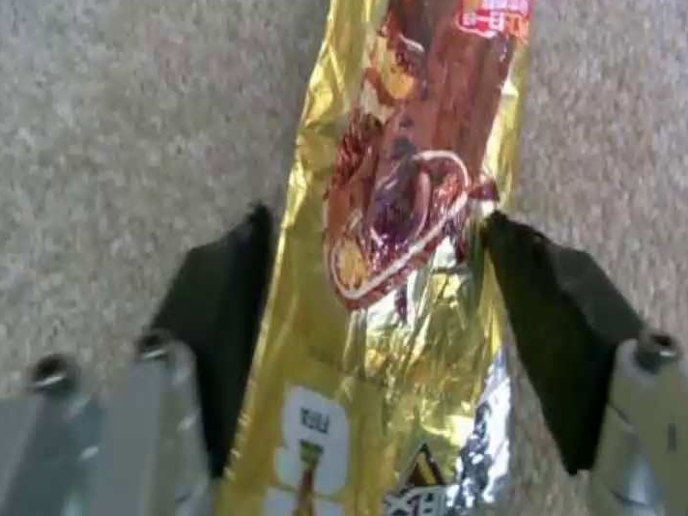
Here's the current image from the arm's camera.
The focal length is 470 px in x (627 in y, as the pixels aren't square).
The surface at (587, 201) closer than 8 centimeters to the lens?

no

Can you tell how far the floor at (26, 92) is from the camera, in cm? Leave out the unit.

11.8

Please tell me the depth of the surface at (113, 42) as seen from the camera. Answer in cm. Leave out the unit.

12.4

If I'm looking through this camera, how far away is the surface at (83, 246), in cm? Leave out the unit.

11.2

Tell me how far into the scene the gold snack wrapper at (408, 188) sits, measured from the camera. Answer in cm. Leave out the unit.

11.9

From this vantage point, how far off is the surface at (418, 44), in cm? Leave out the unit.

12.9

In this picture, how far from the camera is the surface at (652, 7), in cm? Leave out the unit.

15.9

